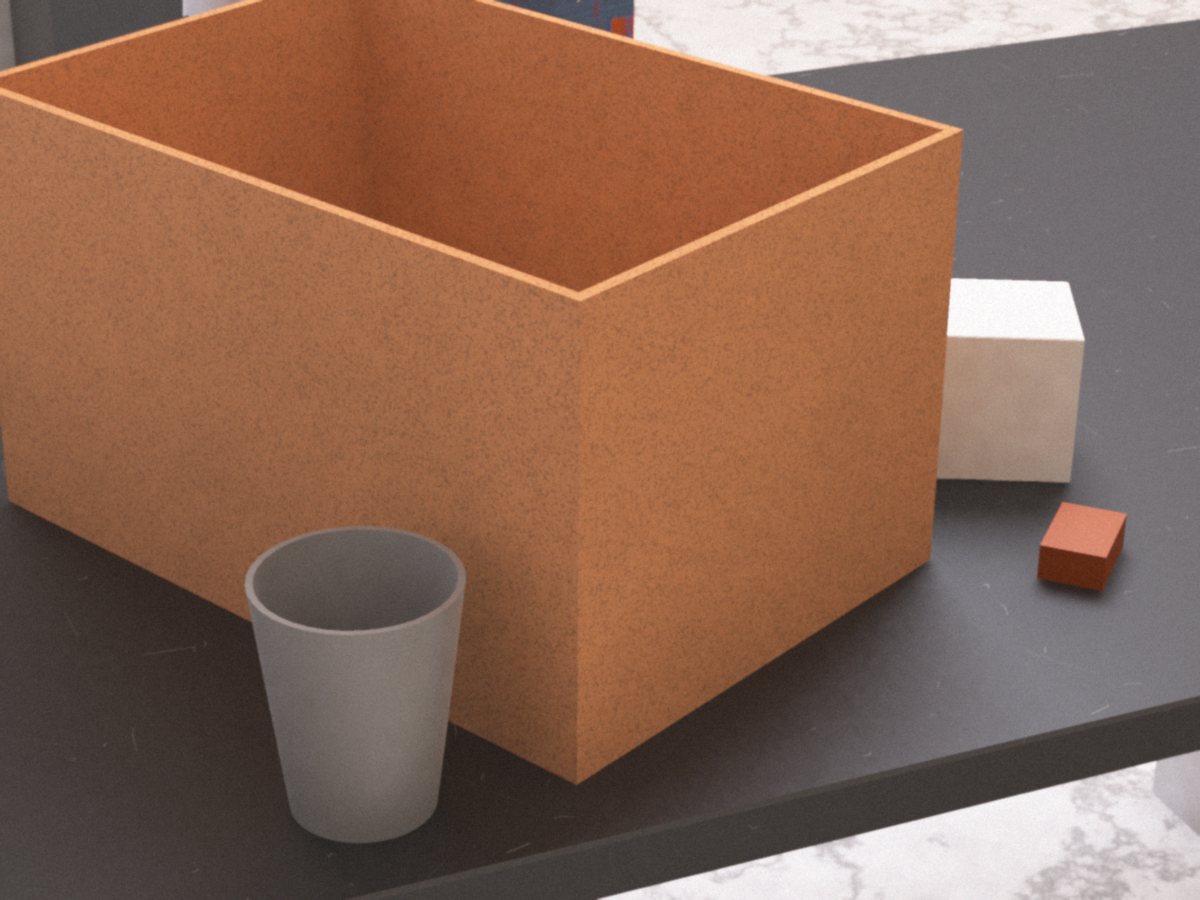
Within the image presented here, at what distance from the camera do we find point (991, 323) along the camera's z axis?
1.32m

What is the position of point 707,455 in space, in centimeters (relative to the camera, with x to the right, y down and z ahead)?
(4.5, 0.2, 109.0)

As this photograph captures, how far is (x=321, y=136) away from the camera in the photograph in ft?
4.57

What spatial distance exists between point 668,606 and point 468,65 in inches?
14.90

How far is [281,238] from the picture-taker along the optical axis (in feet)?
3.60

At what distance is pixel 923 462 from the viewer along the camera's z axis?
123.3 centimetres

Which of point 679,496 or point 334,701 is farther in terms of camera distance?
point 679,496

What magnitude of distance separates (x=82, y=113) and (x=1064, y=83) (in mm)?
881

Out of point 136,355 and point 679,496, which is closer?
point 679,496

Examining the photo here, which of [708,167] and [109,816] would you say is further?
[708,167]

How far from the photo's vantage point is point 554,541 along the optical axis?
1048 mm

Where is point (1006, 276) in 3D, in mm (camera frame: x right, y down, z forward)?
(247, -105, 1583)

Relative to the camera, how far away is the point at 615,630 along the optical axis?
1.08 metres

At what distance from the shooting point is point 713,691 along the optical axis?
1151 millimetres

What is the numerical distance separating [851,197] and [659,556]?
176mm

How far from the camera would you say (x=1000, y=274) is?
5.204ft

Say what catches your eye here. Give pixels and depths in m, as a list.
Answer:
- cup [358, 684]: 1.006 m

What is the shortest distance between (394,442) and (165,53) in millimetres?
306
